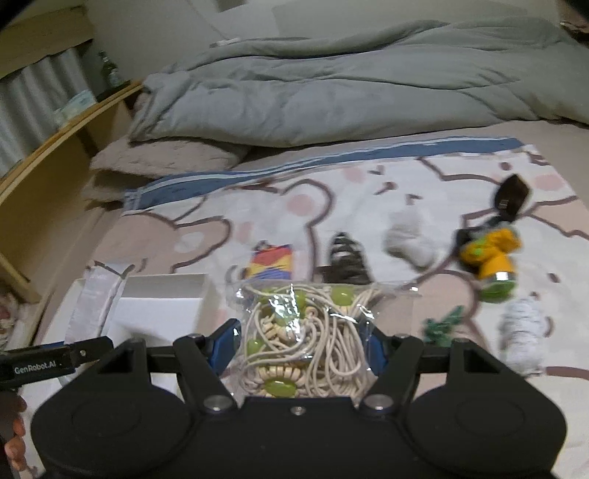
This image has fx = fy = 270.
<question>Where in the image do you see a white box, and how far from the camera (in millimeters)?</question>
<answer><166, 299>, 388 mm</answer>
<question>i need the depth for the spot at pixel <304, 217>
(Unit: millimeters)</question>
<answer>426</answer>
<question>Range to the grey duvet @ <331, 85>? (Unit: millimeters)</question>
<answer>590</answer>
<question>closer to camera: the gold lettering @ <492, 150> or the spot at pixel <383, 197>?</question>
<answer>not in this picture</answer>
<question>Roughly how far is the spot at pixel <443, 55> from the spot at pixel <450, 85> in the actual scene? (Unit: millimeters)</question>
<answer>127</answer>
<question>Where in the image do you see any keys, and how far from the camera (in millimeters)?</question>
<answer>not visible</answer>
